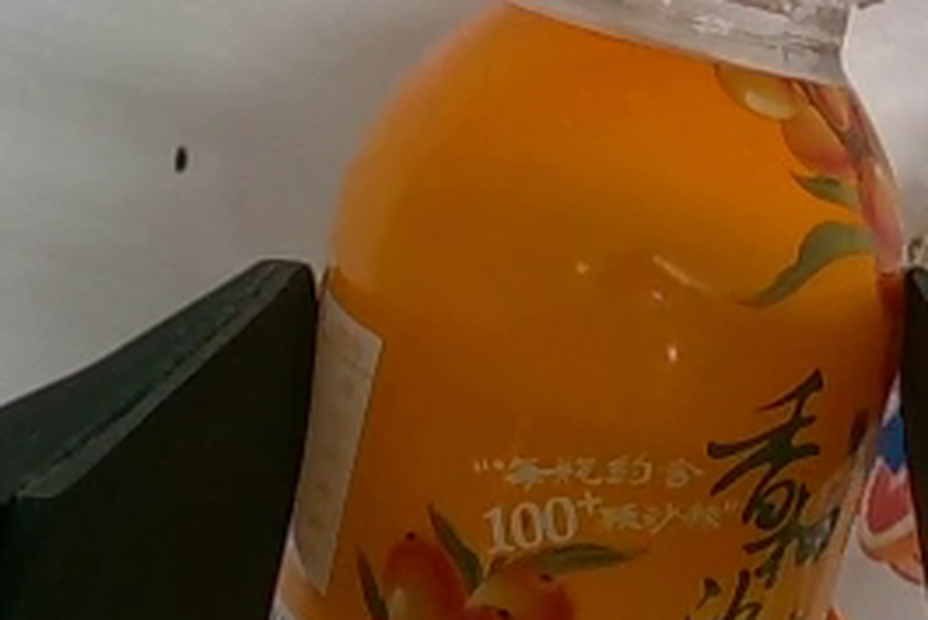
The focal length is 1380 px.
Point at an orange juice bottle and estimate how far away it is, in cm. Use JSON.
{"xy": [597, 169], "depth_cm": 12.3}
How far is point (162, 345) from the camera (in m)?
0.116
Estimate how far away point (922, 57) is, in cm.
21.1
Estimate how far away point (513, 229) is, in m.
0.123
